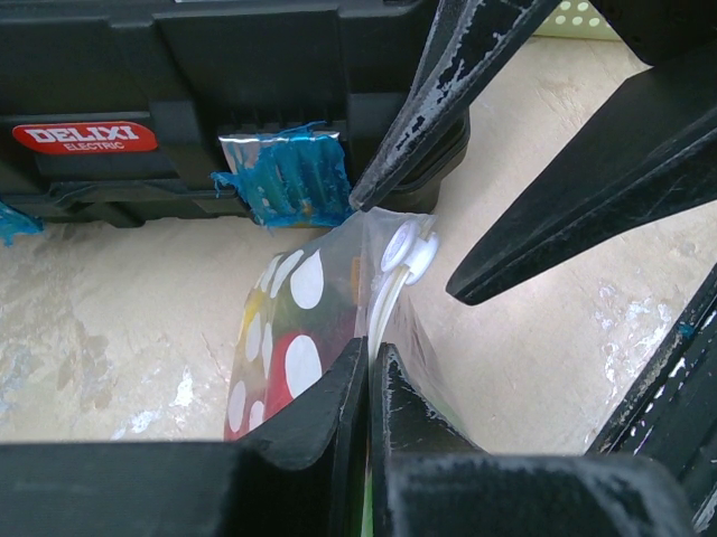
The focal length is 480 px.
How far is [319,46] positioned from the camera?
0.221 meters

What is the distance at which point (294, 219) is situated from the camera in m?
0.317

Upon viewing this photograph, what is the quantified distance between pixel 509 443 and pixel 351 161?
0.222 m

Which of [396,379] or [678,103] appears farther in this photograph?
[396,379]

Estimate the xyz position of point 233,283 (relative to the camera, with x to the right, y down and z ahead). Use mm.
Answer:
(-99, 12, 395)

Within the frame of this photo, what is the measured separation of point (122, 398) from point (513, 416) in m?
0.290

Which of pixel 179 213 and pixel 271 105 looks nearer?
pixel 271 105

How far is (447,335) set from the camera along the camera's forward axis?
360 millimetres

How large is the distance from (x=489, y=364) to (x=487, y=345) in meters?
0.014

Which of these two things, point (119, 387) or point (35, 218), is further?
point (119, 387)

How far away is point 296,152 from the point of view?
0.263m

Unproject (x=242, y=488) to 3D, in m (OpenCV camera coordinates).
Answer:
(-0.008, 0.015, 0.034)

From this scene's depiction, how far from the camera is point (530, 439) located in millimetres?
330

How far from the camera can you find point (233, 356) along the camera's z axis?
374 mm

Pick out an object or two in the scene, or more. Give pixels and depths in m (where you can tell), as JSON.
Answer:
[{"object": "bag", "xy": [304, 282]}, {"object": "zipper", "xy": [382, 304], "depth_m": 0.130}]

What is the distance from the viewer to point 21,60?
0.241m

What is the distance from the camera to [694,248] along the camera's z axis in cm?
35.7

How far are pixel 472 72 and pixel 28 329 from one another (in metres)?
0.436
